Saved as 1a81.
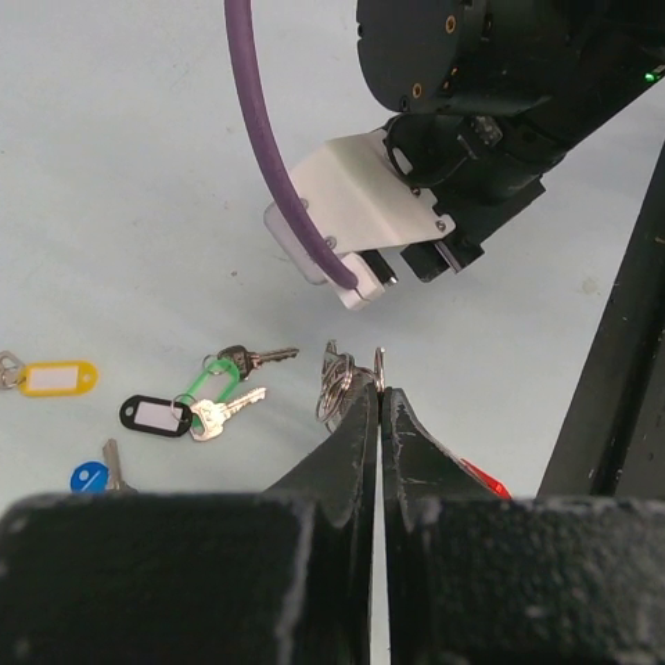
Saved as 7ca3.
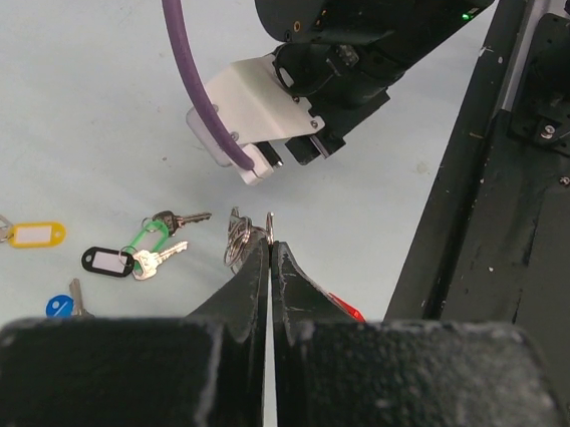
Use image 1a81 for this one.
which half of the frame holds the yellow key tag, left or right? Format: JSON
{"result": "left"}

